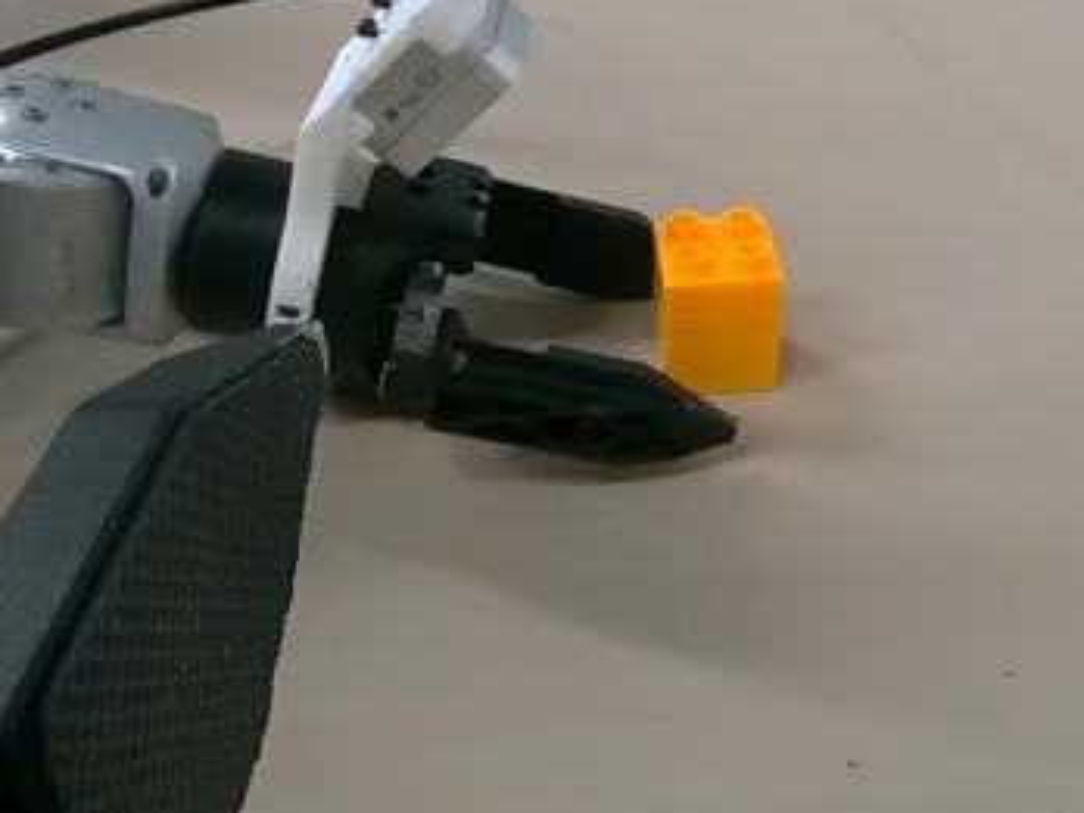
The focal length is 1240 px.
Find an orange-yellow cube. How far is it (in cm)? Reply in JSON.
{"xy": [717, 294], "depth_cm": 30.8}
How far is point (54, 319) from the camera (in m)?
0.291
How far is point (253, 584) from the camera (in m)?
0.083
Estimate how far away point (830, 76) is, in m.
0.485
